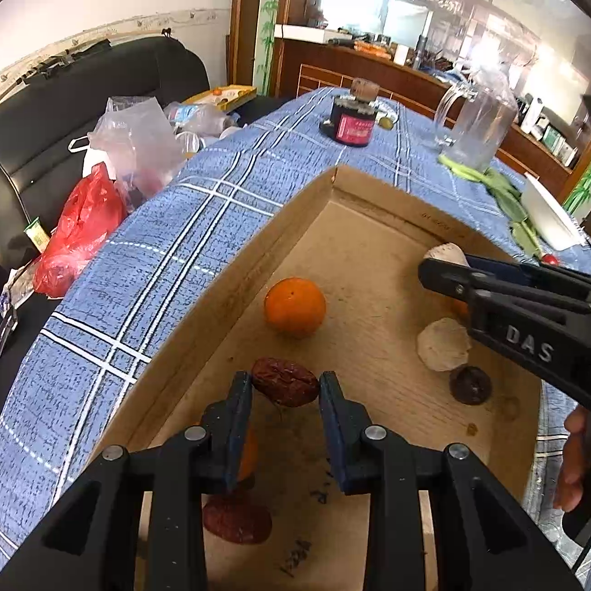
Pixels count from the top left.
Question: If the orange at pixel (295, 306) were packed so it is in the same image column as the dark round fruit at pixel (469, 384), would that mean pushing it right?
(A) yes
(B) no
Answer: A

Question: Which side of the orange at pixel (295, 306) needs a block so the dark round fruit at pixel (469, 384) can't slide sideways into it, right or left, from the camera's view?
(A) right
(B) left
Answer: A

